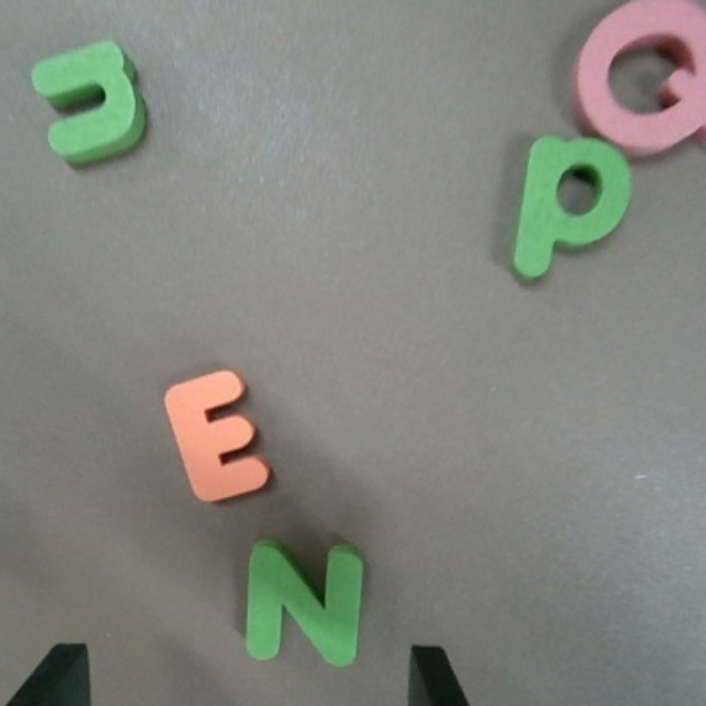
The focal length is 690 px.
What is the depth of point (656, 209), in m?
0.169
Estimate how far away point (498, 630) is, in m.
0.187
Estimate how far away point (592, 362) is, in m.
0.175
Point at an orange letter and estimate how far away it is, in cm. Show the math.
Pixel: (204, 437)
Opposite edges: (199, 379), (235, 495)
Span in the image = √((235 - 199)² + (495 - 379)²) = 121 px
True span ≈ 3.1 cm
Distance = focal length · true span / span in the image = 690 · 3.1 / 121 = 17.7 cm
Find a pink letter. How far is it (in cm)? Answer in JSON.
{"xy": [680, 27], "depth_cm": 15.6}
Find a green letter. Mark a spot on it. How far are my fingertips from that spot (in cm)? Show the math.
Where the fingertips would meet: at (247, 696), depth ≈ 16.4 cm
Green letter: at (279, 587), depth ≈ 18.2 cm
Ahead = object depth - fingertip depth = 18.2 - 16.4 = 1.8 cm
Right of the fingertips ≈ 0.7 cm
Down from the fingertips ≈ -2.2 cm
Distance = √(ahead² + right² + down²) = √(1.8² + 0.7² + (-2.2)²) = 2.9 cm
